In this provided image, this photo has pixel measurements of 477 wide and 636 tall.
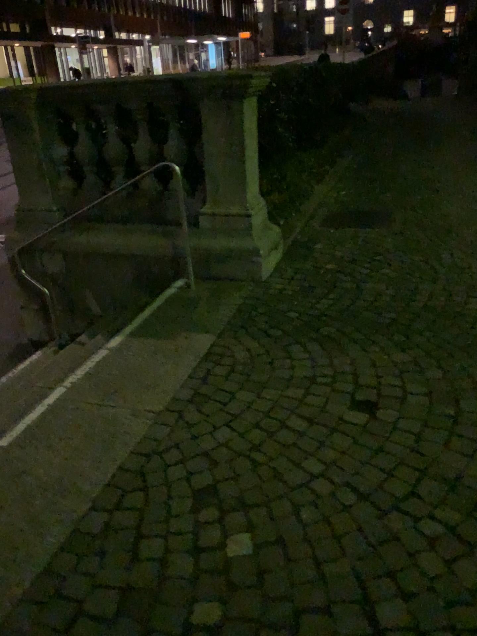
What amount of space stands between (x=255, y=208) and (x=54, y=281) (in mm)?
1893

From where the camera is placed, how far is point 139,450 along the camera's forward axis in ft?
7.37

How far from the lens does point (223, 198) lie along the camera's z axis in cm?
392

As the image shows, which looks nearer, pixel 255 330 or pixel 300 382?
pixel 300 382

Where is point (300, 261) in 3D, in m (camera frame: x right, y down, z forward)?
(0.52, -0.41, 4.31)

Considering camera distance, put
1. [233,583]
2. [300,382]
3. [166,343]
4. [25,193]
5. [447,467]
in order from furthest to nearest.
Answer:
[25,193] → [166,343] → [300,382] → [447,467] → [233,583]

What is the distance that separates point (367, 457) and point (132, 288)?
8.92 feet

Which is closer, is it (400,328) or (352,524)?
(352,524)

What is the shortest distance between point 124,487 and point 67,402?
0.74 m

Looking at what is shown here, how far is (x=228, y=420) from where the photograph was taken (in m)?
2.41

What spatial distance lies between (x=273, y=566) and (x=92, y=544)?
2.05ft

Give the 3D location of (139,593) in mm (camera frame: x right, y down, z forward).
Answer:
(-304, 874, 1624)

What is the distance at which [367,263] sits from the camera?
414 centimetres

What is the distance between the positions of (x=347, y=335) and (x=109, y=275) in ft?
7.17

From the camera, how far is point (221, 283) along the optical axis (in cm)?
395

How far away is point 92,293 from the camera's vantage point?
447 centimetres

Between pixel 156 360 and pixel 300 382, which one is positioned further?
pixel 156 360

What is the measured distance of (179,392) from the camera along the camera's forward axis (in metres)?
2.64

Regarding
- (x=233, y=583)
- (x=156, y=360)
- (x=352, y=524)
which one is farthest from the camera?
(x=156, y=360)

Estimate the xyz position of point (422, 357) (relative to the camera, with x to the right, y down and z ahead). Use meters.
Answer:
(0.97, 0.25, 2.76)

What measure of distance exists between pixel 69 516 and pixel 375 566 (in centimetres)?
108

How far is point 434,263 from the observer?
3.99 m

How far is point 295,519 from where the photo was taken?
1854 mm
